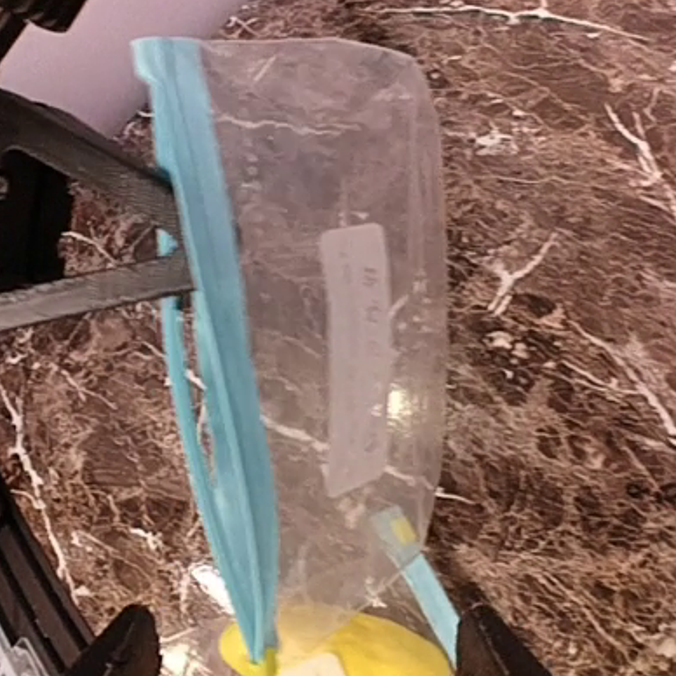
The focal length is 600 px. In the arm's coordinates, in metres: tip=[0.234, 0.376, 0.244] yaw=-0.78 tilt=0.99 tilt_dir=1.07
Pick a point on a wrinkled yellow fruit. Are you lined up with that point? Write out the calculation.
Wrinkled yellow fruit: pixel (398, 671)
Where the gripper would land, going straight down: (479, 622)
Gap right in the picture ≈ -0.033 m
Gap up in the picture ≈ -0.020 m
Picture right, in the arm's axes = (cos(yaw), sin(yaw)) = (cos(-0.78), sin(-0.78)) = (0.711, -0.703)
Picture up, in the arm's axes = (-sin(yaw), cos(yaw)) = (0.703, 0.711)
Move = gap right × picture right + gap up × picture up = -0.033 × (0.711, -0.703) + (-0.020) × (0.703, 0.711) = (-0.038, 0.009) m
New position = tip + move = (0.234, 0.376) + (-0.038, 0.009) = (0.196, 0.385) m
Distance to move = √((-0.038)² + 0.009²) = 0.039 m
Lined up (within 0.02 m)? 0.039 ≥ 0.02, so no
